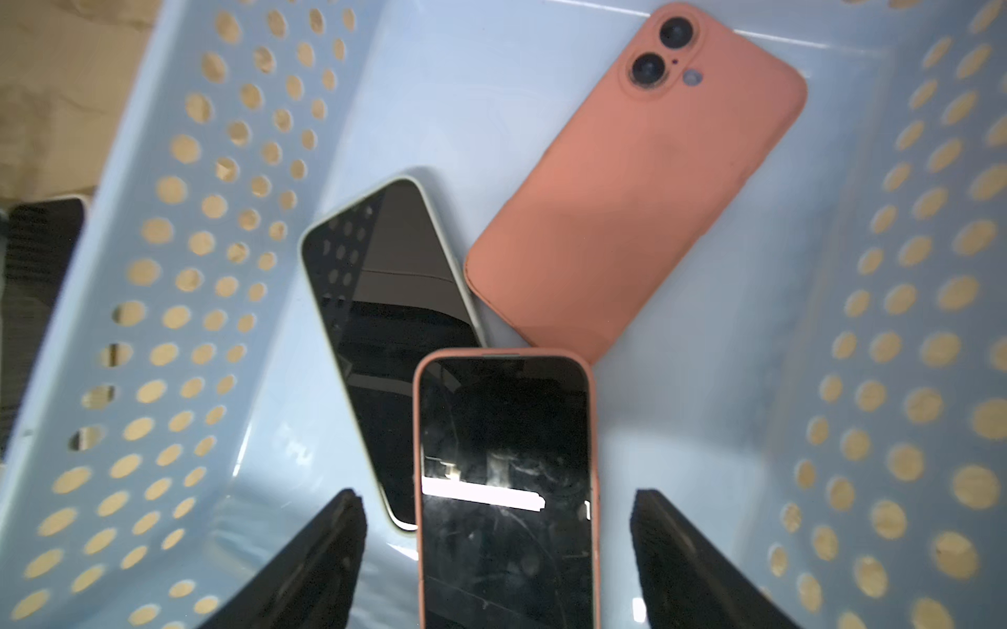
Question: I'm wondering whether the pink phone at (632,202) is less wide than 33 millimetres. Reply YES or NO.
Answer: NO

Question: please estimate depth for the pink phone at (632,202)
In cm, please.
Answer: 15.3 centimetres

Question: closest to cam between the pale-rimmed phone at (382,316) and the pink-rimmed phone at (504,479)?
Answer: the pink-rimmed phone

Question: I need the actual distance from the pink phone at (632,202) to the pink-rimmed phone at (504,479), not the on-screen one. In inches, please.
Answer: 4.8 inches

